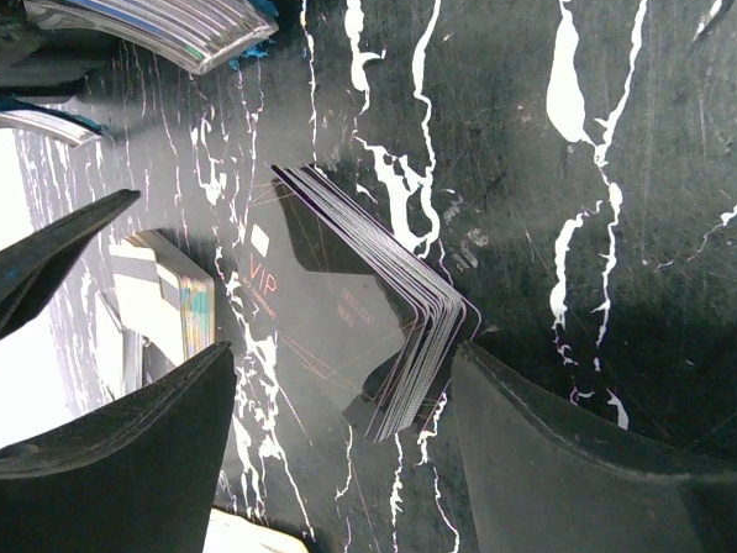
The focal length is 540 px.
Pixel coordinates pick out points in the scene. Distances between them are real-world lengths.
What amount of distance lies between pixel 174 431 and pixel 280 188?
10.3 cm

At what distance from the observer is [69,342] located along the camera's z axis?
624 mm

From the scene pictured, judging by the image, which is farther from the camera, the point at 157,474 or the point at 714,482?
the point at 157,474

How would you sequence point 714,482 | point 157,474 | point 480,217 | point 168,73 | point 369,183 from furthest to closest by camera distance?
point 168,73, point 369,183, point 480,217, point 157,474, point 714,482

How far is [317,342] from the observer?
6.97 inches

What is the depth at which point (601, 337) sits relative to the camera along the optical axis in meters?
0.121

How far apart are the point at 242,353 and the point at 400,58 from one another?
0.167 meters

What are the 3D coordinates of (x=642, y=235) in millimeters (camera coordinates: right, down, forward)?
(56, -8, 111)

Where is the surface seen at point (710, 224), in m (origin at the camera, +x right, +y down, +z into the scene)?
(0.063, -0.010, 0.101)

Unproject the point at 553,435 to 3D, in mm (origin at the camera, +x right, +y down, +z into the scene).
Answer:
(28, 24, 83)

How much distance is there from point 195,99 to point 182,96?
1.6 cm

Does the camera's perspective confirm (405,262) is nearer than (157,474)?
No

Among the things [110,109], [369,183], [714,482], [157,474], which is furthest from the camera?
[110,109]

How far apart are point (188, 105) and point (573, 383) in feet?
0.721

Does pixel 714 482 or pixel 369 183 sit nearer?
pixel 714 482

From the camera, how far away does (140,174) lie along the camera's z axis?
32.9cm

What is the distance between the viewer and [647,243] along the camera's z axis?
0.362ft

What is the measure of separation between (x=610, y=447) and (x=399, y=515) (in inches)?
5.14

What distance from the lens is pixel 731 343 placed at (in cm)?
10.2

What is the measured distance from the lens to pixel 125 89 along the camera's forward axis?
1.063ft

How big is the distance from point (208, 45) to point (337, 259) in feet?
0.324

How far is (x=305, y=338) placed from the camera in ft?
0.597

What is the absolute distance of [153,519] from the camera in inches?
3.34
